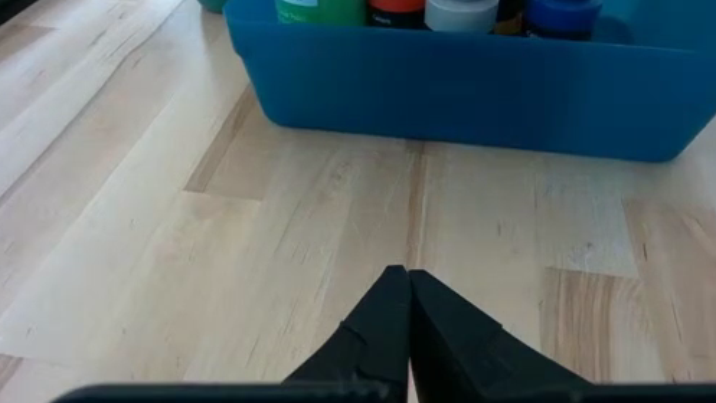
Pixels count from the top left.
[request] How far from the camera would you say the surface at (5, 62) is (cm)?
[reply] 34 centimetres
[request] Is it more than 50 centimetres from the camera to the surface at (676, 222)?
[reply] no
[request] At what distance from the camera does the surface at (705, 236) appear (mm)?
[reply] 213 millimetres
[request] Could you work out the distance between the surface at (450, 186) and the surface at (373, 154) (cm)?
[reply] 5 centimetres
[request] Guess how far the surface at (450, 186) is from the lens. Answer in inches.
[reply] 9 inches
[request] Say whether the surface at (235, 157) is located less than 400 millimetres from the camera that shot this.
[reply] yes
